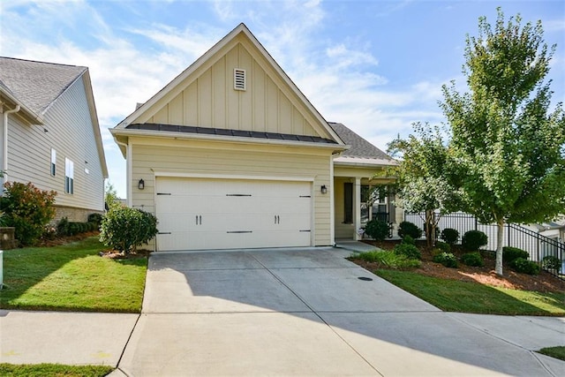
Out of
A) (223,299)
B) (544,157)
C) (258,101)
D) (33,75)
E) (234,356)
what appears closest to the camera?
(234,356)

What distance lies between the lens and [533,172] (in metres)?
9.30

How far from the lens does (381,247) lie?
41.7 feet

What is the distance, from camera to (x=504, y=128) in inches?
372

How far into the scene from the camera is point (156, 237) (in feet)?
33.2

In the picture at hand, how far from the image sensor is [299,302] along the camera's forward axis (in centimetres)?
628

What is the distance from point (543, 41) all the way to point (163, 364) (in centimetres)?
1309

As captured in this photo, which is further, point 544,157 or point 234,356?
point 544,157

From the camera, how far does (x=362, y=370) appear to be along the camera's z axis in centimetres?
389

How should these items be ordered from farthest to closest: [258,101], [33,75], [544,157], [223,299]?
[33,75] > [258,101] > [544,157] > [223,299]

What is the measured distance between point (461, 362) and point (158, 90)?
385 inches

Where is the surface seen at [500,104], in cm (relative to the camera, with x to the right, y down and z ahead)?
(650, -250, 1045)

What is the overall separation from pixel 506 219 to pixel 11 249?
13157 mm

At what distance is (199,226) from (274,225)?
2423mm

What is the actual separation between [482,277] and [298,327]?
23.1 ft

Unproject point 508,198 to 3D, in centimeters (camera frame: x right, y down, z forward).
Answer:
(584, 25, 905)

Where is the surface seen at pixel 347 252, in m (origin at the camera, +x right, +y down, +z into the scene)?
(2.07, 2.03, 11.21)

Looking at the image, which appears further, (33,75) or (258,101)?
(33,75)

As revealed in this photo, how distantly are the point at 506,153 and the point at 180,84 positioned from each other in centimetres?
928

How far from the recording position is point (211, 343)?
4.30 metres

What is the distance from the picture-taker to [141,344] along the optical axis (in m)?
4.14

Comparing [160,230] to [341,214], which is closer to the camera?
[160,230]

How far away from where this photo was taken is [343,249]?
11703 mm
